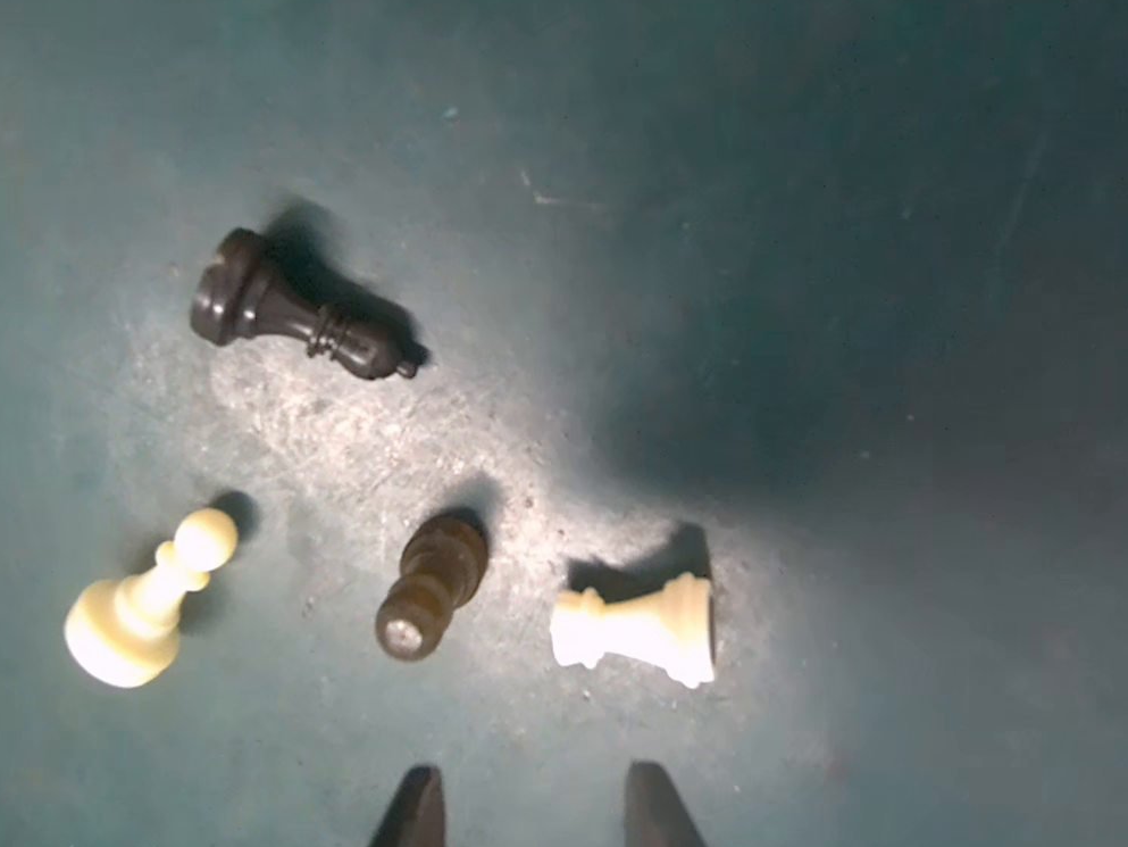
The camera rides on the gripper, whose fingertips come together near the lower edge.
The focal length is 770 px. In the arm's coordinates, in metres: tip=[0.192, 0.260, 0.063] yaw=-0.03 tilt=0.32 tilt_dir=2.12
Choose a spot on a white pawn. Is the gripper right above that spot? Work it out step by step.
White pawn: at (122, 624)
Going straight down, the gripper lands at: (560, 629)
Gap right in the picture ≈ -0.085 m
Gap up in the picture ≈ -0.004 m
Picture right, in the arm's axes = (cos(yaw), sin(yaw)) = (cos(-0.03), sin(-0.03)) = (1.000, -0.030)
Picture up, in the arm's axes = (-sin(yaw), cos(yaw)) = (0.030, 1.000)
Move = gap right · picture right + gap up · picture up = -0.085 · (1.000, -0.030) + (-0.004) · (0.030, 1.000) = (-0.085, -0.001) m
Goal = tip + move = (0.192, 0.260) + (-0.085, -0.001) = (0.107, 0.259) m
Length of the move = √((-0.085)² + (-0.001)²) = 0.085 m
Lined up (within 0.02 m)? 0.085 ≥ 0.02, so no
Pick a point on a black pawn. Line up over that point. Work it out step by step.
Black pawn: at (446, 553)
Going straight down, the gripper lands at: (560, 629)
Gap right in the picture ≈ -0.021 m
Gap up in the picture ≈ 0.012 m
Picture right, in the arm's axes = (cos(yaw), sin(yaw)) = (cos(-0.03), sin(-0.03)) = (1.000, -0.030)
Picture up, in the arm's axes = (-sin(yaw), cos(yaw)) = (0.030, 1.000)
Move = gap right · picture right + gap up · picture up = -0.021 · (1.000, -0.030) + 0.012 · (0.030, 1.000) = (-0.021, 0.013) m
Goal = tip + move = (0.192, 0.260) + (-0.021, 0.013) = (0.171, 0.273) m
Length of the move = √((-0.021)² + 0.013²) = 0.025 m
Lined up before the move (within 0.02 m)? 0.025 ≥ 0.02, so no
